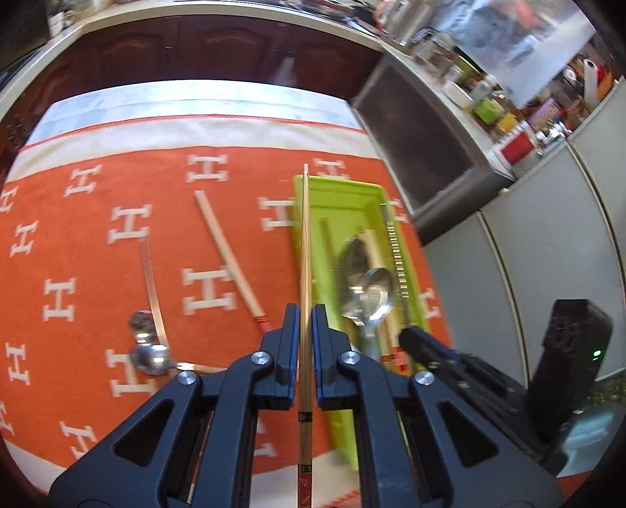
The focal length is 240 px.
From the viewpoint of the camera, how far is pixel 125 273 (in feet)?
0.60

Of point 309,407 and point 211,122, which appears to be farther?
point 211,122

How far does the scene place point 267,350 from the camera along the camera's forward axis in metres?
0.09

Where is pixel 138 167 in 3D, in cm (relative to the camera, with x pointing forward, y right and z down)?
(23.1, -20.5, -9.6)

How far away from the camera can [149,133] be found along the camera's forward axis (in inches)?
10.03

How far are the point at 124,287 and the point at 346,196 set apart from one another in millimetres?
267

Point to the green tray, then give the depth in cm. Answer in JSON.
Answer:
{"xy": [344, 195], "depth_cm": 28.9}

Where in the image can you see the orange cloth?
(94, 273)

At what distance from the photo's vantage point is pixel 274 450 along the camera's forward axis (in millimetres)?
161

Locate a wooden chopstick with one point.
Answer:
[305, 250]

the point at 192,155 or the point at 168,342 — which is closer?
the point at 168,342

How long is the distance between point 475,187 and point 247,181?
59.2 cm

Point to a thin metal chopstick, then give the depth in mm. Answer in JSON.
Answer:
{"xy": [151, 285], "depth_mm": 190}

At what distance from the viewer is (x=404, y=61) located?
0.61m

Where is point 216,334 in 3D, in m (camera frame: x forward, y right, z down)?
(0.196, -0.080, 0.079)

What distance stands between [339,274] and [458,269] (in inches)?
20.84

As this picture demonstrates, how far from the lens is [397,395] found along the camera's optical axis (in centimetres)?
6.3

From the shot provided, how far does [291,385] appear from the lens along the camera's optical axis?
2.76 inches

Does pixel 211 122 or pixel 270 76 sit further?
pixel 270 76

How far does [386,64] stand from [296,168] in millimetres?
765

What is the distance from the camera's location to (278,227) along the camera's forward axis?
26.6 centimetres
